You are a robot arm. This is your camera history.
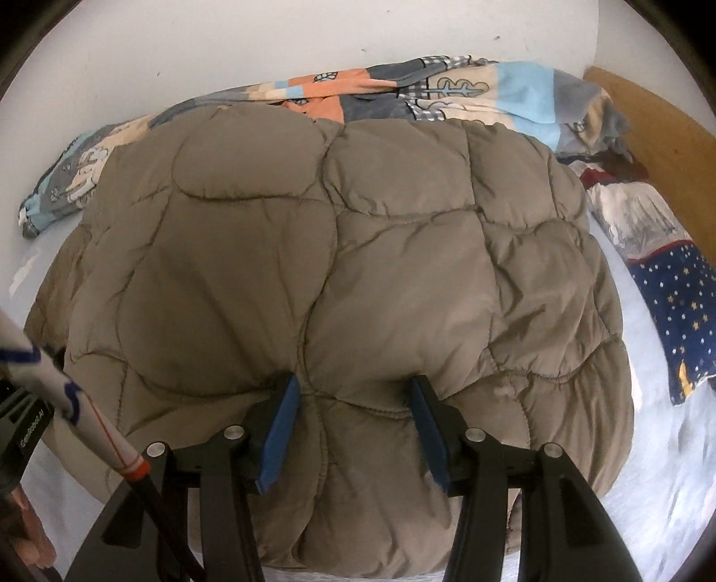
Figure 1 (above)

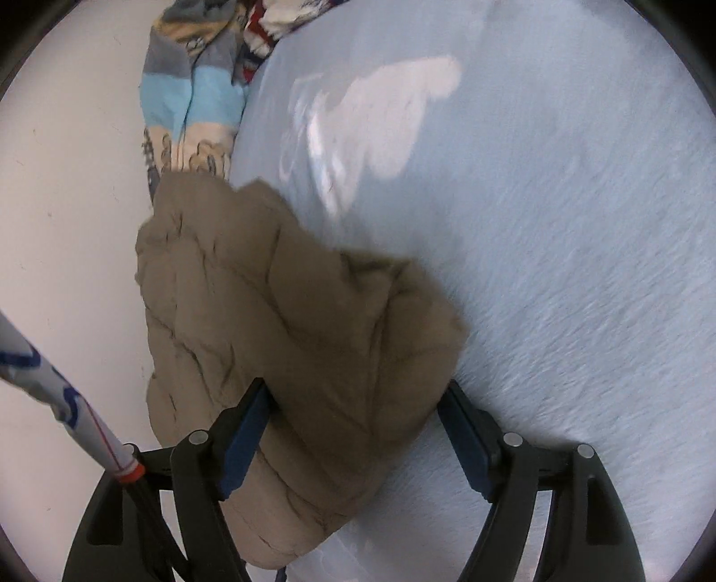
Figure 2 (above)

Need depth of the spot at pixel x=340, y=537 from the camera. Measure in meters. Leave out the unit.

0.18

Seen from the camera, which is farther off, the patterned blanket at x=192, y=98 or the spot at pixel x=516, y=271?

patterned blanket at x=192, y=98

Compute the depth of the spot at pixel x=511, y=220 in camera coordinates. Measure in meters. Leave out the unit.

0.08

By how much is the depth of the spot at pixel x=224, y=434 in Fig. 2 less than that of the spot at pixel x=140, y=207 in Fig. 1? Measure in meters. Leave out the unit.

0.05

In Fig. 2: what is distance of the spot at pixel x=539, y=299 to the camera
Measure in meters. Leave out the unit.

0.07

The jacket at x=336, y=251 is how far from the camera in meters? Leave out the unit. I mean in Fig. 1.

0.13

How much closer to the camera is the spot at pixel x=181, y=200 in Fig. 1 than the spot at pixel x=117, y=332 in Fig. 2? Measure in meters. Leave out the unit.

0.74

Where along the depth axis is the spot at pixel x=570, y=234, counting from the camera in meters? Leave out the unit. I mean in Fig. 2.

0.06

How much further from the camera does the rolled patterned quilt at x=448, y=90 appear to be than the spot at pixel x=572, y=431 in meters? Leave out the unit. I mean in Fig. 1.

0.30

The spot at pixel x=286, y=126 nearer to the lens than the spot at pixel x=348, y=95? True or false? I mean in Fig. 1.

true

